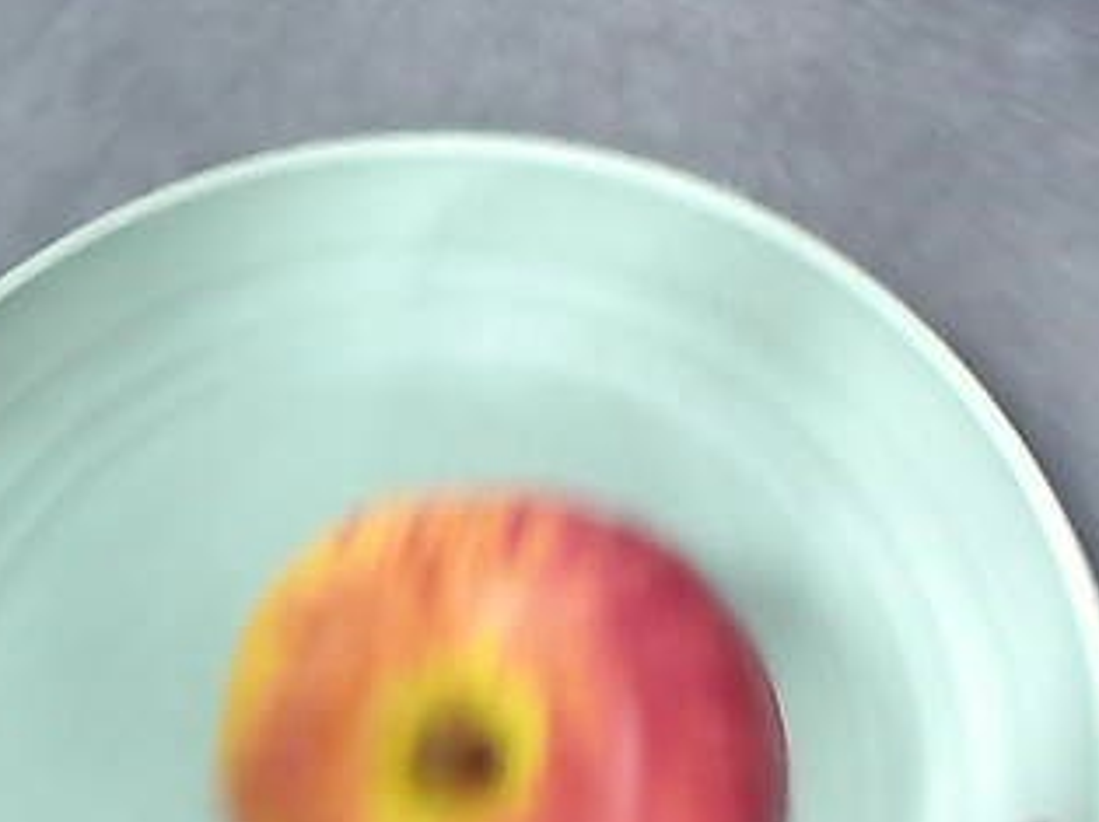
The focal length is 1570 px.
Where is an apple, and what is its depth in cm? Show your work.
Location: (505, 771)
Opposite edges: (222, 759), (785, 759)
Span in the image = 785 - 222 = 563 px
Physical span: about 6.4 cm
Distance from the camera = focal length * physical span / span in the image = 1570 * 6.4 / 563 = 17.8 cm
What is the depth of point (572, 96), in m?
0.278
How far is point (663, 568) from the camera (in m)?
0.174
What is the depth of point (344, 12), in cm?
29.1
